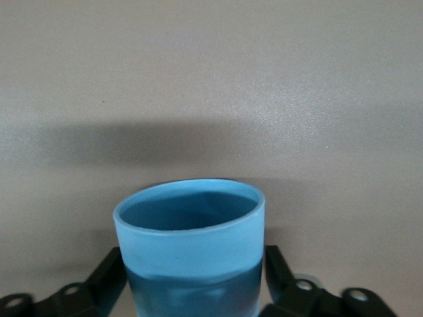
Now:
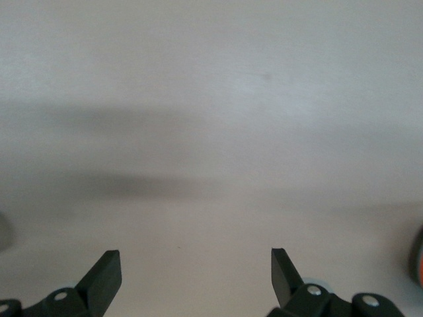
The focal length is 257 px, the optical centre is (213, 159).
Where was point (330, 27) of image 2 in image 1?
[129, 73]
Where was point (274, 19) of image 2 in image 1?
[23, 78]
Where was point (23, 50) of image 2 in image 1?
out of view
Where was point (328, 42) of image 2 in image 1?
[132, 100]
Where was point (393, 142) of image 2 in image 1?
[313, 258]
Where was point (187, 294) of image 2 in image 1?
out of view
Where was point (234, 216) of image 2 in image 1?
out of view
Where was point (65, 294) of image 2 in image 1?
on the gripper
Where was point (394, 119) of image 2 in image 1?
[303, 217]
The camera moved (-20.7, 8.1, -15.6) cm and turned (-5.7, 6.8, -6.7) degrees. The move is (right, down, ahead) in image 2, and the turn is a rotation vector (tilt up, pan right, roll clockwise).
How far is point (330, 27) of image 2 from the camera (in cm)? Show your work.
Match in image 1: (129, 73)
Lens distortion: small
Without the rotation = (129, 73) rotated by (5.7, -6.8, 6.7) degrees = (103, 27)
Shift in x = 103 − 330 = -227 px
Pixels from centre = 103 − 213 = -110 px
Depth = (focal length × move right − pixels from centre × move ahead) ÷ shift = (257 × (-20.7) − (-110) × (-15.6)) ÷ (-227) = (-5319.9 − 1716) ÷ (-227) = -7035.9 ÷ (-227) = 31.0 cm
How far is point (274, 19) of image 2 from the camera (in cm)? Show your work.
Match in image 1: (23, 78)
Lens distortion: small
Without the rotation = (23, 78) rotated by (5.7, -6.8, 6.7) degrees = (-25, 11)
Shift in x = -25 − 274 = -299 px
Pixels from centre = -25 − 213 = -238 px
Depth = (focal length × move right − pixels from centre × move ahead) ÷ shift = (257 × (-20.7) − (-238) × (-15.6)) ÷ (-299) = (-5319.9 − 3712.8) ÷ (-299) = -9032.7 ÷ (-299) = 30.2 cm
